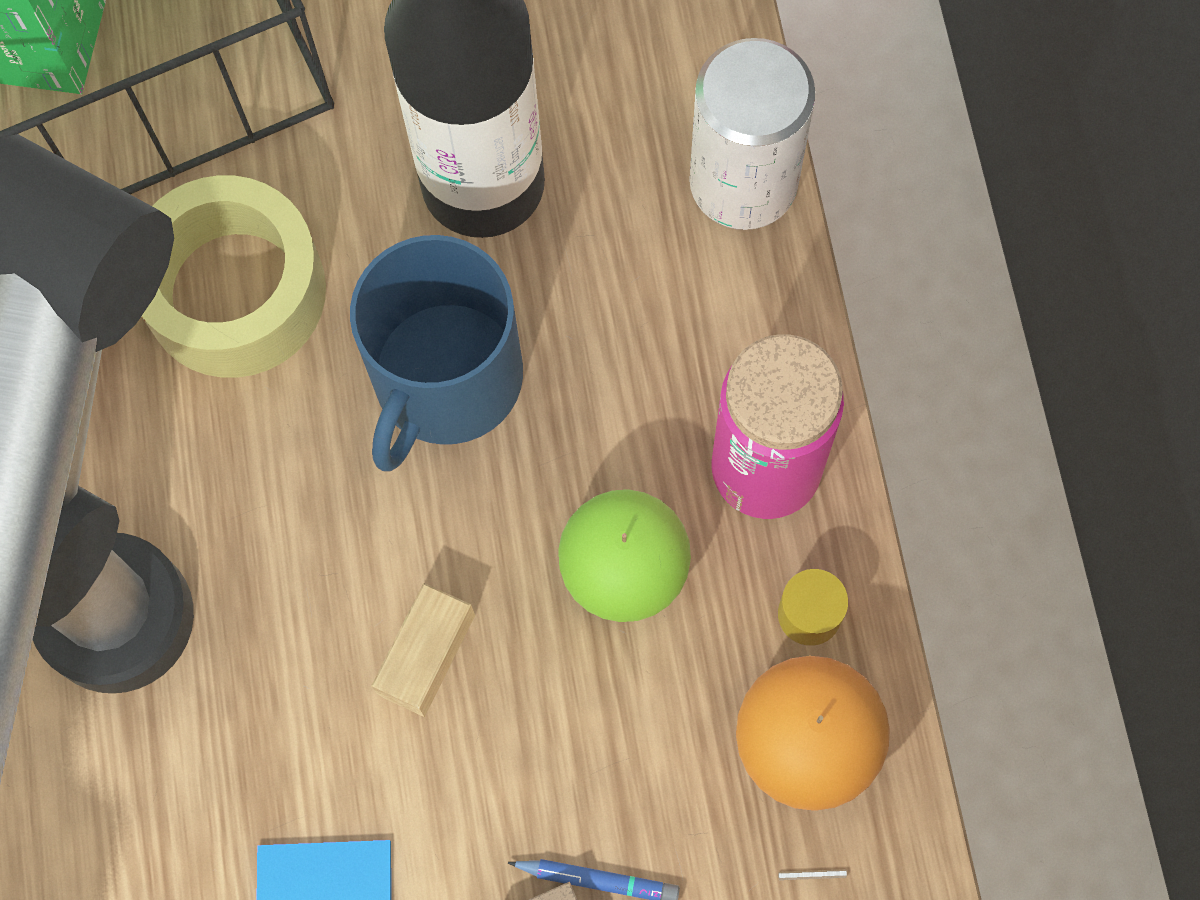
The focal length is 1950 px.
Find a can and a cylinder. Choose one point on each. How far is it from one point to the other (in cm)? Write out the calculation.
Can: at (750, 132), depth ≈ 106.4 cm
Cylinder: at (812, 607), depth ≈ 107.5 cm
Difference across the image ≈ 26.3 cm
Depth difference = 107.5 − 106.4 = 1.1 cm
Distance = √(difference across the image² + depth difference²) = √(26.3² + 1.1²) = 26.3 cm
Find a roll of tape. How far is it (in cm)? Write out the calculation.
Pixel: (268, 324)
Edges: (226, 377), (246, 178)
Apparent size = √((246 − 226)² + (377 − 178)²) = 200 px
Real size ≈ 11.7 cm
Distance from the camera = focal length × real size ÷ apparent size = 1950 × 11.7 ÷ 200 = 114.1 cm
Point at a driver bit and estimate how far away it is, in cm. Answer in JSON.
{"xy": [812, 874], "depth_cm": 106.1}
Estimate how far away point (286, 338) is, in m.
1.134
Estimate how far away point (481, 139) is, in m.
1.056
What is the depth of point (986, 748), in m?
1.729
